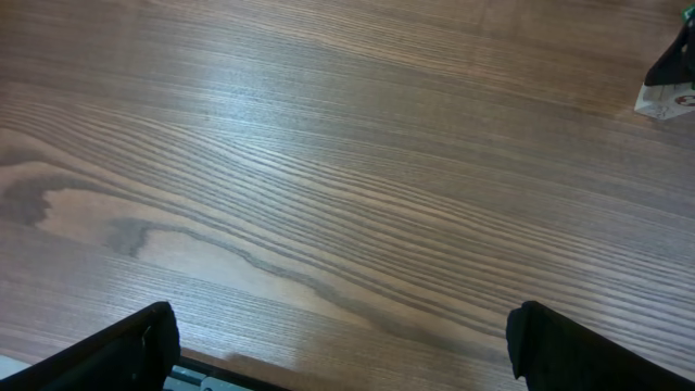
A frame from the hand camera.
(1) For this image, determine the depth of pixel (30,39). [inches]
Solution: 15.9
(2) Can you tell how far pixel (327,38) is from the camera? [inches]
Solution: 14.8
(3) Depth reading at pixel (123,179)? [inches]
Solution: 15.2
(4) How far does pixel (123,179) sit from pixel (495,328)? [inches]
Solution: 16.7
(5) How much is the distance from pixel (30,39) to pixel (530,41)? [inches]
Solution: 21.9
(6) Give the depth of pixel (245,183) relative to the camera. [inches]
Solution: 14.8
